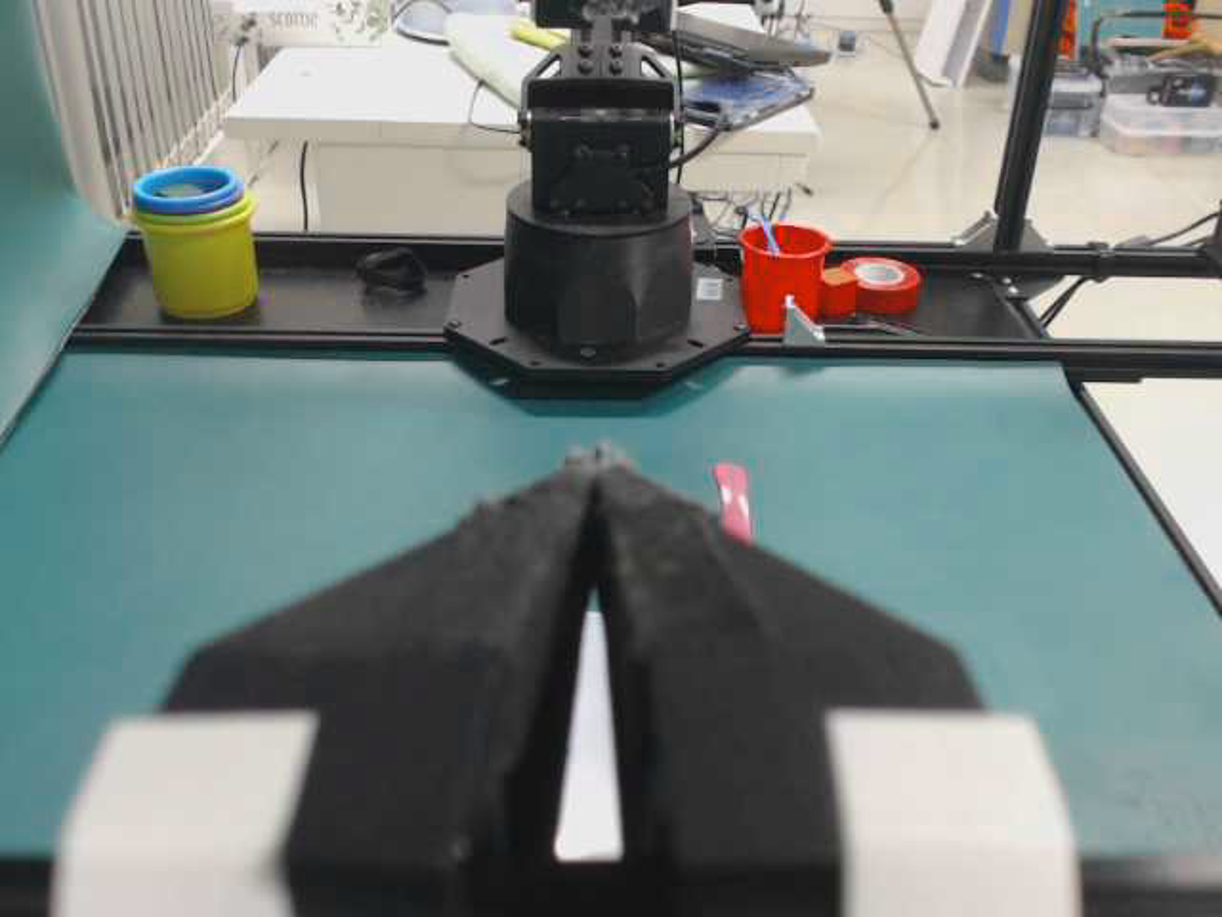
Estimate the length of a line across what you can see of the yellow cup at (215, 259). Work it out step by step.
Physical size ≈ 7.1 cm
Edges: (149, 268), (253, 254)
Apparent size = sqrt((253 - 149)^2 + (268 - 254)^2) = 105 px
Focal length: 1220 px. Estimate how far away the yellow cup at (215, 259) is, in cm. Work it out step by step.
Depth = focal length * physical size / apparent size = 1220 * 7.1 / 105 = 82.5 cm
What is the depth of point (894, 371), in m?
0.81
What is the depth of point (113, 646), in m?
0.57
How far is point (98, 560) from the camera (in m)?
0.62
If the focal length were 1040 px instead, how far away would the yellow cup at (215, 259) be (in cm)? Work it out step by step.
Depth = focal length * physical size / apparent size = 1040 * 7.1 / 105 = 70.3 cm
